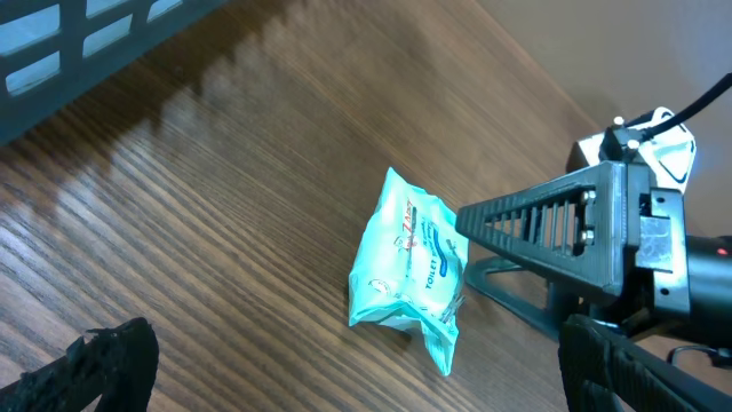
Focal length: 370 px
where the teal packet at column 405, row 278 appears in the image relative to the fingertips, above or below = Above.
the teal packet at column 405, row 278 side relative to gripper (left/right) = Right.
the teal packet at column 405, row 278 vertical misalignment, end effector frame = 5.7 cm down.
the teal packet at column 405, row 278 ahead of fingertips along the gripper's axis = 10.0 cm.
